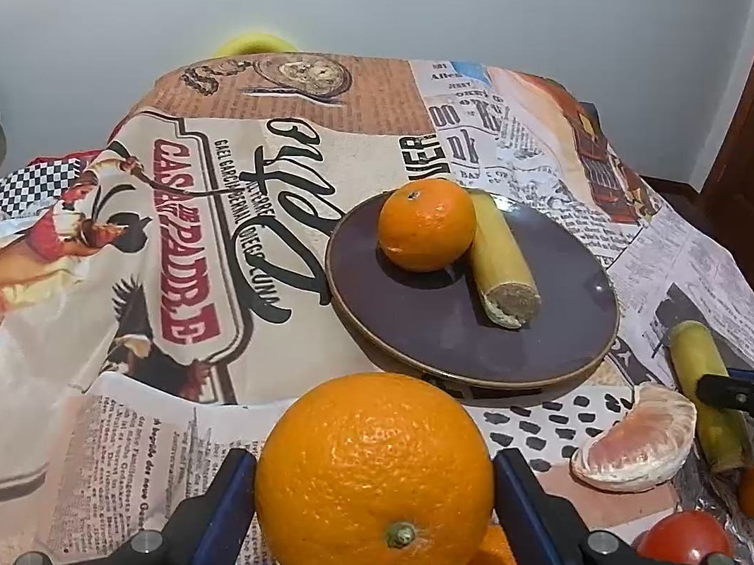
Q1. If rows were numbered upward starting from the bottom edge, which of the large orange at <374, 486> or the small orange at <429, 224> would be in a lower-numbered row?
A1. the large orange

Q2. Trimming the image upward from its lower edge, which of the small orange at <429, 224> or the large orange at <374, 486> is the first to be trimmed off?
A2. the large orange

